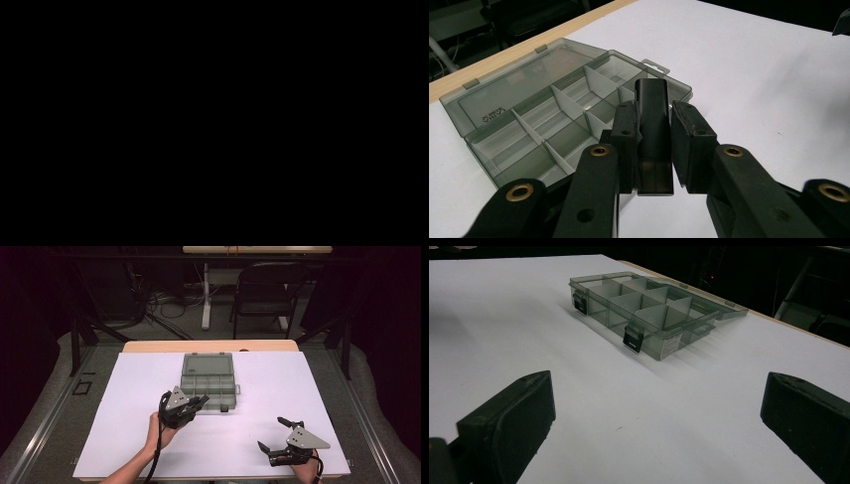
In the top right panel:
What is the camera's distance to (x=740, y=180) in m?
0.059

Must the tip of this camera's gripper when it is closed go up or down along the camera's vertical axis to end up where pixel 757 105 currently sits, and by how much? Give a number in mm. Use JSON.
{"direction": "up", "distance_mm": 24}

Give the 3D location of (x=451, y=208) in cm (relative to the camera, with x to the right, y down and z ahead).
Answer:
(-17.3, 8.2, 19.7)

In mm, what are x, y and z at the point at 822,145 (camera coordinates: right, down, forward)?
(195, 28, 228)

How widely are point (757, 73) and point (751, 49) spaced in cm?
6.4

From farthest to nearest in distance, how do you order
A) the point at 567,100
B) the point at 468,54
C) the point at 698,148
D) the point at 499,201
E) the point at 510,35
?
the point at 468,54, the point at 510,35, the point at 567,100, the point at 698,148, the point at 499,201

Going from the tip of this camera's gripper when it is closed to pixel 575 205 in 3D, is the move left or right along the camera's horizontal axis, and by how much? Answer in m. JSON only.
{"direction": "left", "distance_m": 0.025}

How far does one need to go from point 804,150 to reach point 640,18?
365 millimetres

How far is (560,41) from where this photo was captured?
367mm

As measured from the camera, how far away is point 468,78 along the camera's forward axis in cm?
35.9

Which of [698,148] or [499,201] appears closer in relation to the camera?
[499,201]

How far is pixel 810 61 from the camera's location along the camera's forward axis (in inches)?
12.84

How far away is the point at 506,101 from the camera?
0.275 metres

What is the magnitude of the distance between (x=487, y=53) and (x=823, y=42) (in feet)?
6.194

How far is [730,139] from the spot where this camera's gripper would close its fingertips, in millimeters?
154

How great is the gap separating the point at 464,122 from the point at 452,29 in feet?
4.477

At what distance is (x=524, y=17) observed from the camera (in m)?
0.970

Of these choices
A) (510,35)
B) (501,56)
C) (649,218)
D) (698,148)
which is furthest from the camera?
(510,35)

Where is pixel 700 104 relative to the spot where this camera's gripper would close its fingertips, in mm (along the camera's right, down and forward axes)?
(68, -26, 160)

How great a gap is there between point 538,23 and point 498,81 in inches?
31.47

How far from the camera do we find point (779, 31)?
1.272 ft

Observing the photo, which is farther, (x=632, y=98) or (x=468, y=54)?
(x=468, y=54)

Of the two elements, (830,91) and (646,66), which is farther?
(830,91)

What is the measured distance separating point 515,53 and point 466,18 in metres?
1.160

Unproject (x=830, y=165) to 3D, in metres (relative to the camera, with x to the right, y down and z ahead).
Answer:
(0.189, 0.047, 0.212)

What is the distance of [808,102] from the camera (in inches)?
10.63

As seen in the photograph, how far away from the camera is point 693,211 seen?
188mm
